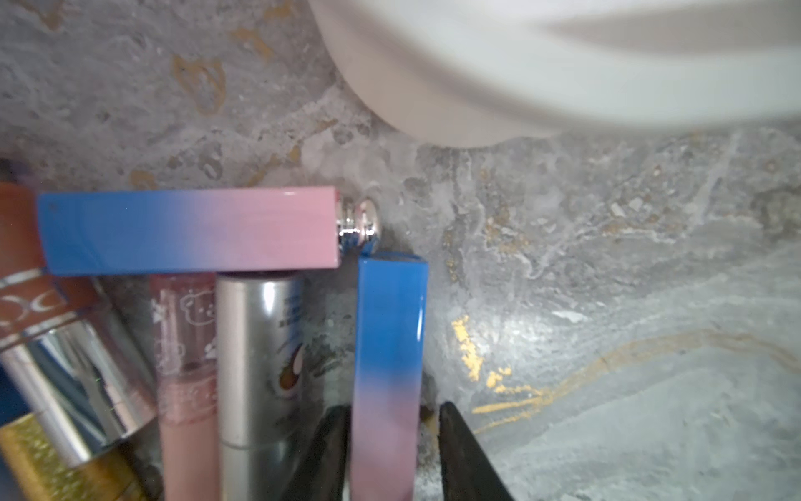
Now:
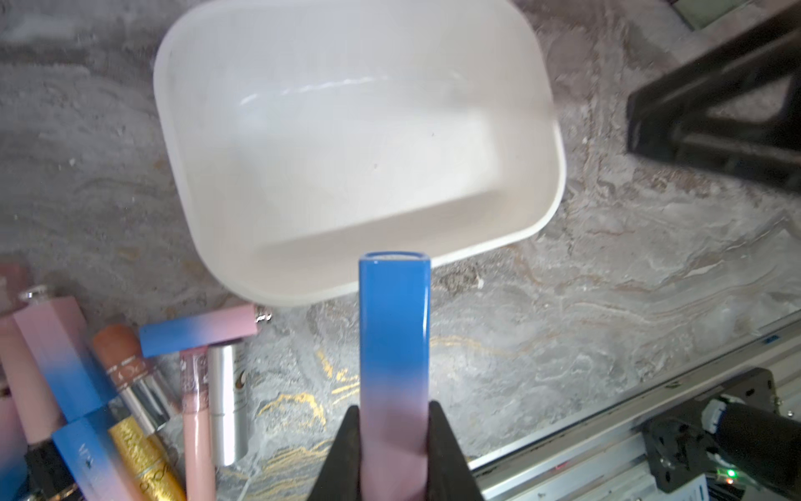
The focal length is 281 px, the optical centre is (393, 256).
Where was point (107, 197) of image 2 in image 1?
out of view
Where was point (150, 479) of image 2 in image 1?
out of view
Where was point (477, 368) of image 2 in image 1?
[769, 408]
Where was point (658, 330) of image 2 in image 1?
out of view
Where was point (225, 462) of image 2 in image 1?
out of view
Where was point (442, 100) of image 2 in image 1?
out of view
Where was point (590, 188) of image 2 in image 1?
out of view
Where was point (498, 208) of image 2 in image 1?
out of view
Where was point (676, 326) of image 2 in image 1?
out of view
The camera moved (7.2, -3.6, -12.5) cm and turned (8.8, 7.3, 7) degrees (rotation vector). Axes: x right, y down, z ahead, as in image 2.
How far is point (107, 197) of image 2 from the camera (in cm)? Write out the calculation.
In image 1: out of view, so can't triangulate
Depth by eye ≈ 19.1 cm
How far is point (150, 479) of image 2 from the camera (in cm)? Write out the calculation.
In image 1: out of view, so can't triangulate
Depth by eye ≈ 18.0 cm
